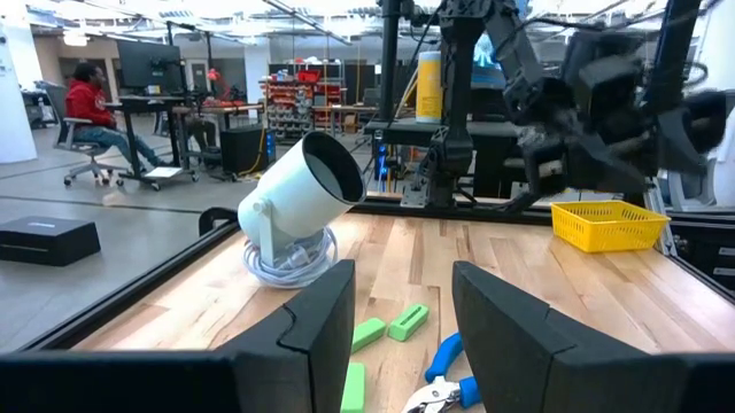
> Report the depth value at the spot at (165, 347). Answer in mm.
~300 millimeters
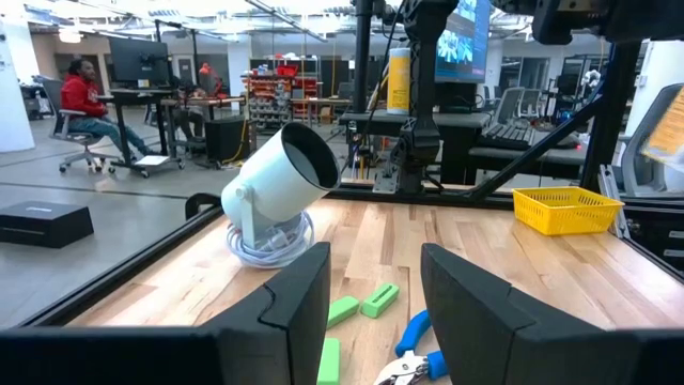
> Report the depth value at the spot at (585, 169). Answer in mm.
~655 millimeters
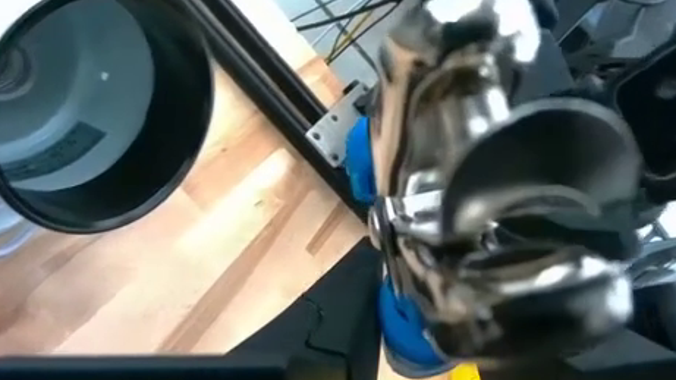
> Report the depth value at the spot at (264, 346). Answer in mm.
~62 millimeters
